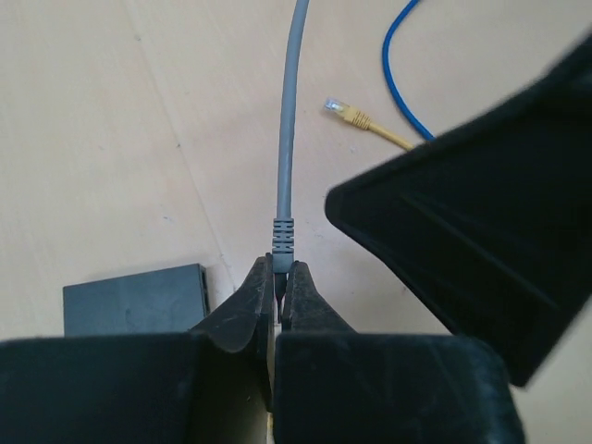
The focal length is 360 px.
Compared with pixel (478, 336), pixel (117, 176) is farther from the lens by 0.215 m.
The z-distance from the camera to pixel (104, 200) is 0.300 m.
Between pixel (17, 52) and pixel (578, 102), the lens is nearest to pixel (578, 102).
Pixel (337, 87) appears at a camera distance of 0.329 m.
Going straight from pixel (578, 102) to pixel (110, 239) covers 0.306 m.
The distance from the camera to pixel (110, 239) comes out to 0.292 m.
